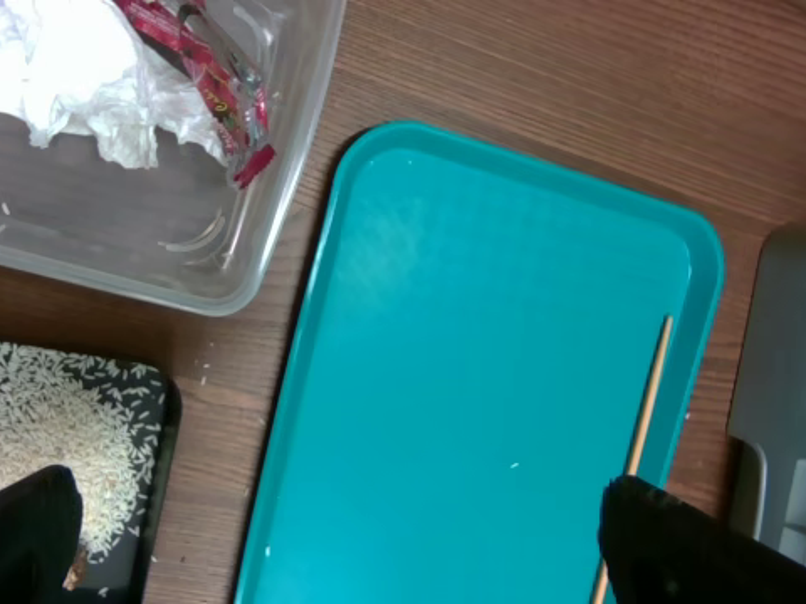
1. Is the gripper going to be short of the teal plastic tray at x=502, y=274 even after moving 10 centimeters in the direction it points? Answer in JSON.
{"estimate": true}
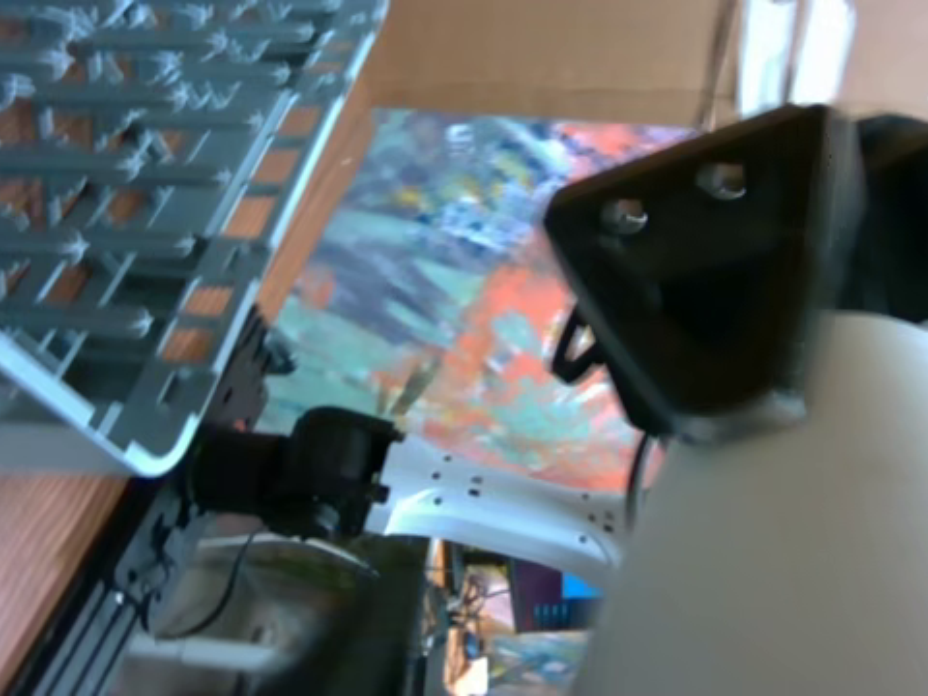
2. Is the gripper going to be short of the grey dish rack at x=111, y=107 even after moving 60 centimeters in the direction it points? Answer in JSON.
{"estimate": false}
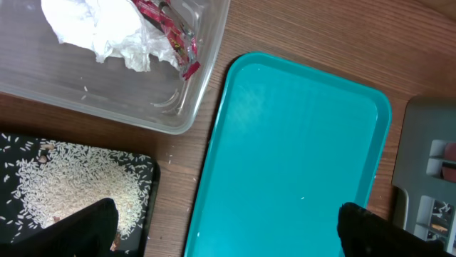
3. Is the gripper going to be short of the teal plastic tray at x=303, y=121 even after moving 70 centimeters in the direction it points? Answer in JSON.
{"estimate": false}
